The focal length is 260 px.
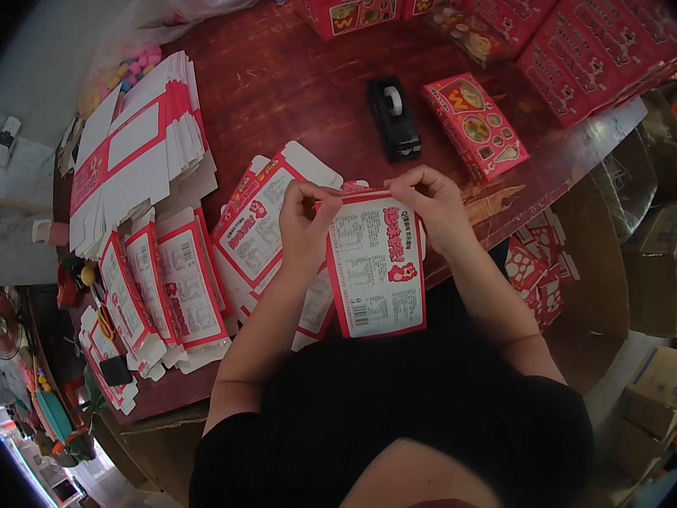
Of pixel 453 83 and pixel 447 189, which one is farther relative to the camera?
pixel 453 83

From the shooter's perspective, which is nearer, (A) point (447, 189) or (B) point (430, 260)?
(A) point (447, 189)

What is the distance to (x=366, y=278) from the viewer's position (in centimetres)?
33.0

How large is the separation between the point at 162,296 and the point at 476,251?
18.44 inches

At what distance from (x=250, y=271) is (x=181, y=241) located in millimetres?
138

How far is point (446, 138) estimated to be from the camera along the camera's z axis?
0.425 meters

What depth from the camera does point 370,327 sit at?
1.151ft

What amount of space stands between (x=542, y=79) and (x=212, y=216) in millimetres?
796

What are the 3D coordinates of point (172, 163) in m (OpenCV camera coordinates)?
(-0.300, -0.158, 0.375)

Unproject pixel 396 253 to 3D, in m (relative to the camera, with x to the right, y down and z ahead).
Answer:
(0.072, -0.001, 0.321)

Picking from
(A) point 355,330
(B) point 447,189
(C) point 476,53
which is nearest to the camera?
(B) point 447,189

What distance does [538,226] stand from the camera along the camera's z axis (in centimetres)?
84.2

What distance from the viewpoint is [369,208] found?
1.001 ft

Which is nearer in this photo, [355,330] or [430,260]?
[355,330]

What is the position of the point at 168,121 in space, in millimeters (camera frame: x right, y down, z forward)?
(-333, -250, 375)

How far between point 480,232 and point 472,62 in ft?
1.332

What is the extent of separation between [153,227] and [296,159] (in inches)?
11.34

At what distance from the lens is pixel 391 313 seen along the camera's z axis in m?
0.343

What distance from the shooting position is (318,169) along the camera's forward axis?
434 mm

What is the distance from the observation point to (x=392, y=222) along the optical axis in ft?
1.016

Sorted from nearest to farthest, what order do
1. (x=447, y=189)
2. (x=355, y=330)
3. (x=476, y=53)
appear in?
(x=447, y=189) → (x=355, y=330) → (x=476, y=53)

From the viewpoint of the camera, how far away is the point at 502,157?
0.363m

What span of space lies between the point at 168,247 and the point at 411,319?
0.427 meters
